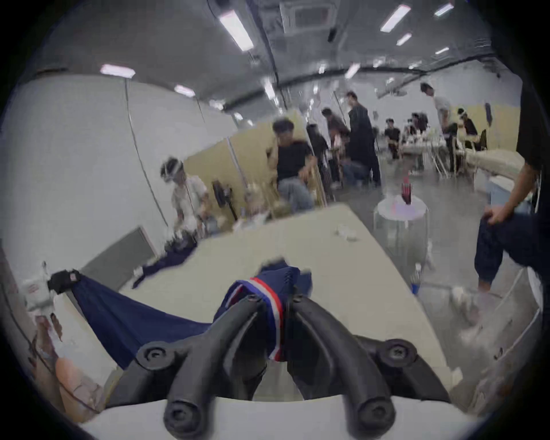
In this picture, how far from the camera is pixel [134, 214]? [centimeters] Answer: 141.9 cm.
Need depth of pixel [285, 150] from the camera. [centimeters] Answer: Looks like 163.4 cm.
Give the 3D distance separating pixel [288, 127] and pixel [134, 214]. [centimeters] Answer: Roughly 196.7 cm.
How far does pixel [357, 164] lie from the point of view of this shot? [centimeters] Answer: Maybe 246.9 cm.
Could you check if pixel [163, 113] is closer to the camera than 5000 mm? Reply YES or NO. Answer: YES
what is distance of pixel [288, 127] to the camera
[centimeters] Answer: 149.2 cm, roughly.
